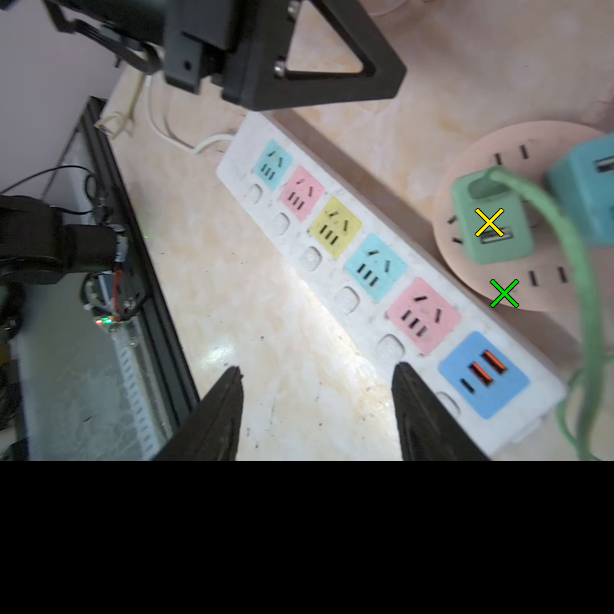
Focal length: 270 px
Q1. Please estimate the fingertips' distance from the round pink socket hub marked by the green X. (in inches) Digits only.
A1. 4.9

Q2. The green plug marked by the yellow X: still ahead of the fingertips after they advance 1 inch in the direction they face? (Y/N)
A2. Y.

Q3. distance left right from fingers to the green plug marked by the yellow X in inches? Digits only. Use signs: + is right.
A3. 3.1

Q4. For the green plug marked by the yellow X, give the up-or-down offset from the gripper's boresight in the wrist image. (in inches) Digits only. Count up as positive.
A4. 1.4

